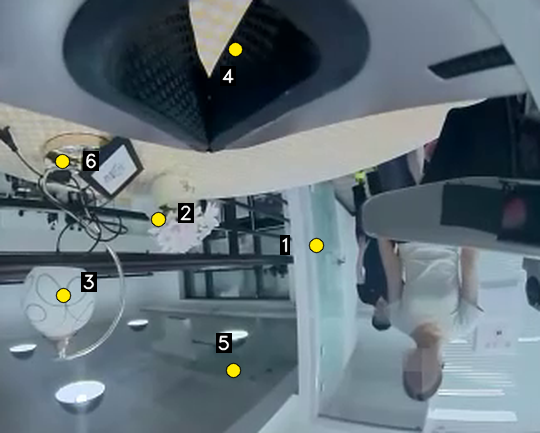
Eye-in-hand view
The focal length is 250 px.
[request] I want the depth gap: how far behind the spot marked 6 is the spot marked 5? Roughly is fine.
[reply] 3.53m.
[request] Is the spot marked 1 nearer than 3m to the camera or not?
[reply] Yep.
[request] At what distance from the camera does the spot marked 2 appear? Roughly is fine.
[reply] 0.54m.
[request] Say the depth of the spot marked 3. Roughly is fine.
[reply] 0.29m.
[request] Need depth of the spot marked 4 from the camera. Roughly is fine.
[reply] 0.10m.
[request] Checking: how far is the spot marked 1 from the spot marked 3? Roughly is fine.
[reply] 1.92m.
